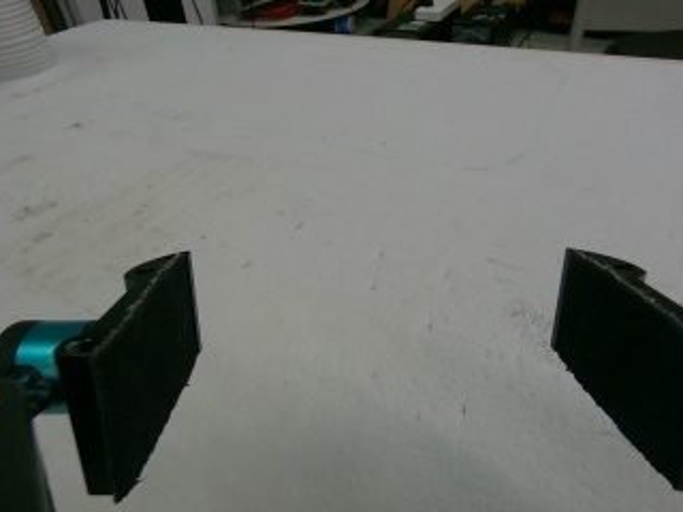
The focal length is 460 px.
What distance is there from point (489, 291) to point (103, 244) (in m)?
0.171

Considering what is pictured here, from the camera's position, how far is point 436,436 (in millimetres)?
131

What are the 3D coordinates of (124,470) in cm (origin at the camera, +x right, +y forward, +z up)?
(-3.3, 6.9, -3.3)

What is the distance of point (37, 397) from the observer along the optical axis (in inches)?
2.61

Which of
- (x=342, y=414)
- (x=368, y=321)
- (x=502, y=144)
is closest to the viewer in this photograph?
(x=342, y=414)

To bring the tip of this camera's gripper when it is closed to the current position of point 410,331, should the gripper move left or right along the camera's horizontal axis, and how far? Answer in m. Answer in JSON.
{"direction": "right", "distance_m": 0.019}

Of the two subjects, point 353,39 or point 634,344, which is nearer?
point 634,344

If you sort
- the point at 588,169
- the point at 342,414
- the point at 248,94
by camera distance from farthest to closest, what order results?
the point at 248,94 > the point at 588,169 > the point at 342,414

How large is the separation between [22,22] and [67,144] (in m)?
0.209

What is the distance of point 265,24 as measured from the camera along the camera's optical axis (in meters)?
2.509

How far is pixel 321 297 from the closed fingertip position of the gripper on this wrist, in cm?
6.5

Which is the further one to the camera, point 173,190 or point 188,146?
point 188,146

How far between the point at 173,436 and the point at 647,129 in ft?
0.911

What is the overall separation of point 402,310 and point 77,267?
0.142m

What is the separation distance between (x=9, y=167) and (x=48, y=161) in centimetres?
2.4

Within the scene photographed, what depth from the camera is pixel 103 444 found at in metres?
0.065

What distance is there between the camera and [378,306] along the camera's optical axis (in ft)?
0.559

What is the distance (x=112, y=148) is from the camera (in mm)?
292

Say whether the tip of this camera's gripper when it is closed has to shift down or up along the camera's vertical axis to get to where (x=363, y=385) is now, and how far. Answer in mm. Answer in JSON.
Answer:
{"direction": "down", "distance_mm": 32}

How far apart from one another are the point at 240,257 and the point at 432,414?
104 millimetres

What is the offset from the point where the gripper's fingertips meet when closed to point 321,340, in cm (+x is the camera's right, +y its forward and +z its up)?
(-1.2, 4.8, -2.1)

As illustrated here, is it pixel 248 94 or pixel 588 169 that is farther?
pixel 248 94

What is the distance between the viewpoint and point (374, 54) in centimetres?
39.4

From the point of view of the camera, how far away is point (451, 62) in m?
0.363

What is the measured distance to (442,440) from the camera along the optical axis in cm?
13.0

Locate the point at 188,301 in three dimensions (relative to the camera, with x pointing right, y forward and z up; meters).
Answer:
(-0.033, 0.098, -0.010)

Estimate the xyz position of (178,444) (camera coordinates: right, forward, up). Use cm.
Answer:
(-4.8, 13.4, -5.5)
